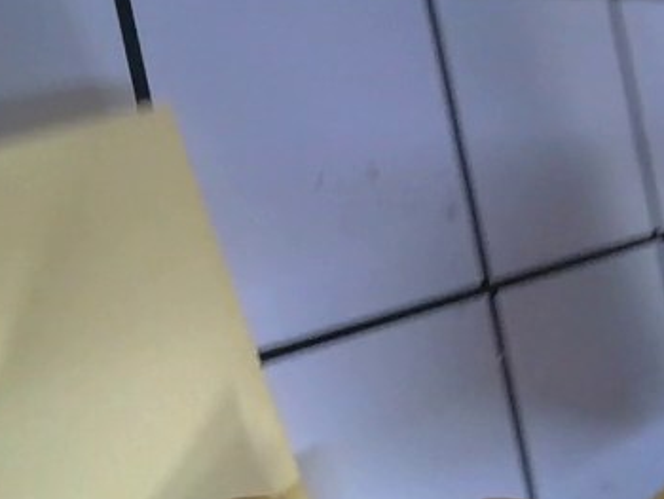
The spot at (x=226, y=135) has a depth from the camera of 19 cm.
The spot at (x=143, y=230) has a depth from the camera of 18 cm.
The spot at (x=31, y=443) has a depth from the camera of 16 cm.
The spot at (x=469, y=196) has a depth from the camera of 24 cm.
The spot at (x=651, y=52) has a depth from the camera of 30 cm.
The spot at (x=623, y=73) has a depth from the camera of 29 cm.
